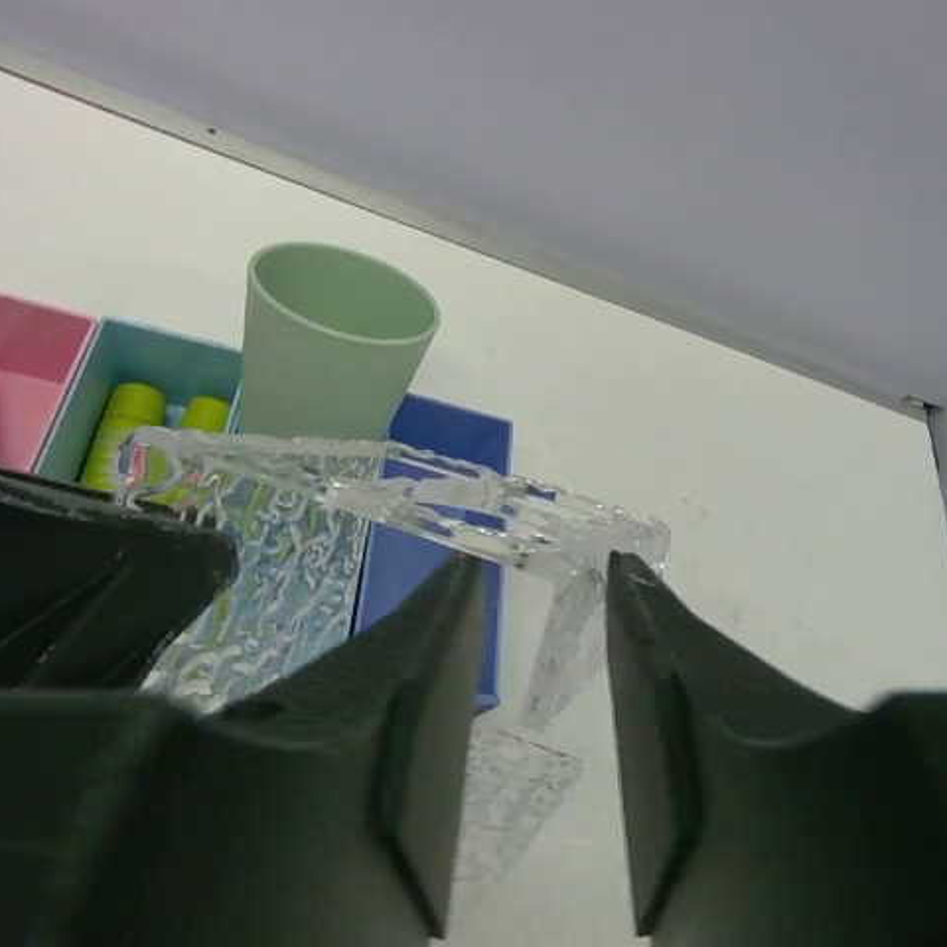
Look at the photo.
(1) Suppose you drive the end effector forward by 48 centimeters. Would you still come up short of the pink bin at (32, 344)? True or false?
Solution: false
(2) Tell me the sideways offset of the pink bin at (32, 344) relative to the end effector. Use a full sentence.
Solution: Laterally, the pink bin at (32, 344) lies away from the gripper tips by 268 millimeters left.
